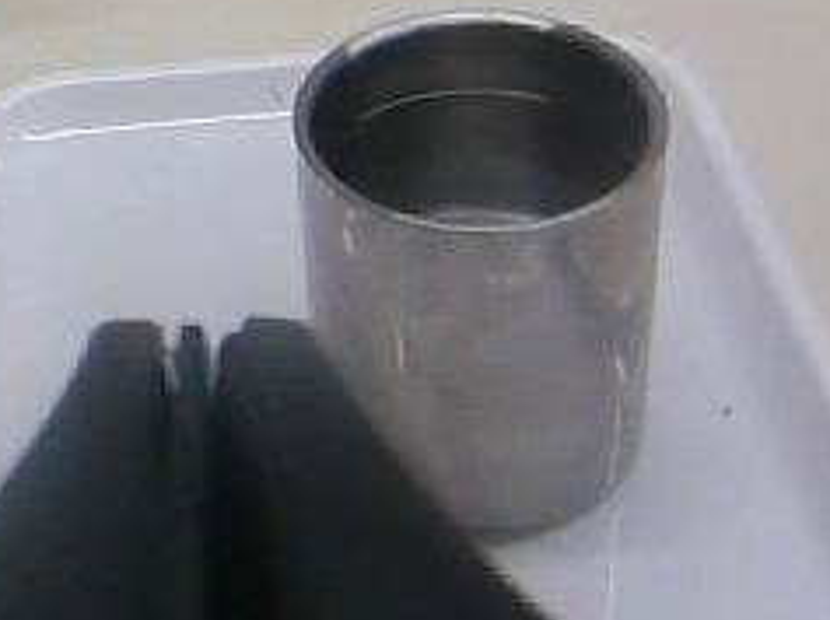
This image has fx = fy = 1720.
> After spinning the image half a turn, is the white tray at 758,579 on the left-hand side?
yes
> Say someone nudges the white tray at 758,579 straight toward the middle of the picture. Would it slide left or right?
left
